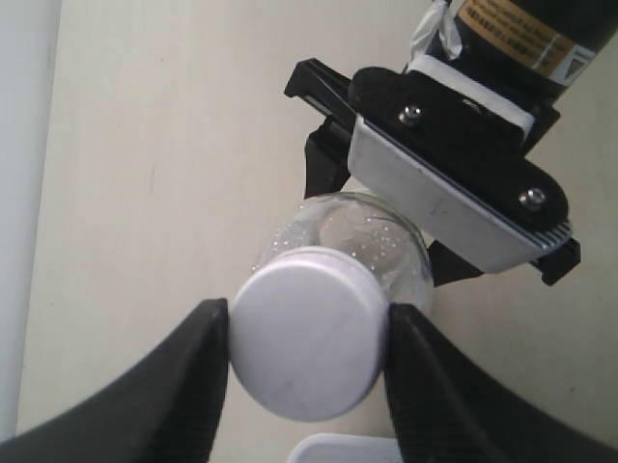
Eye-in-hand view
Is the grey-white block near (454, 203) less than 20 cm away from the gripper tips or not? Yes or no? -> yes
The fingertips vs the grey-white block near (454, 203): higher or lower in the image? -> lower
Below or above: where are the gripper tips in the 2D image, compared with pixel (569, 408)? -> above
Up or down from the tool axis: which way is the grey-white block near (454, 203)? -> up
